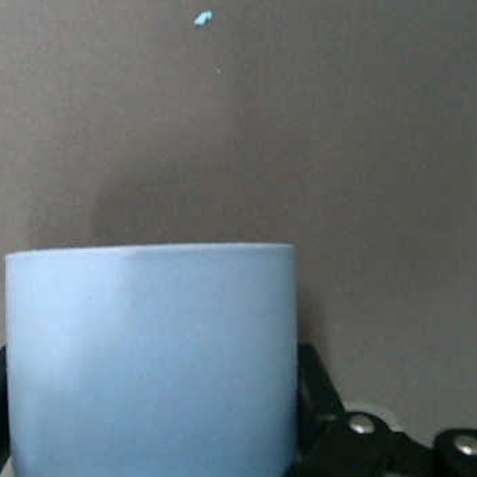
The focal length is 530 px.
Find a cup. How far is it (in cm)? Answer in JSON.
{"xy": [154, 352], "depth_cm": 10.3}
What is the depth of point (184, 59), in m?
0.194
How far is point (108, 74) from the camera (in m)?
0.193
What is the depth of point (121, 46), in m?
0.194
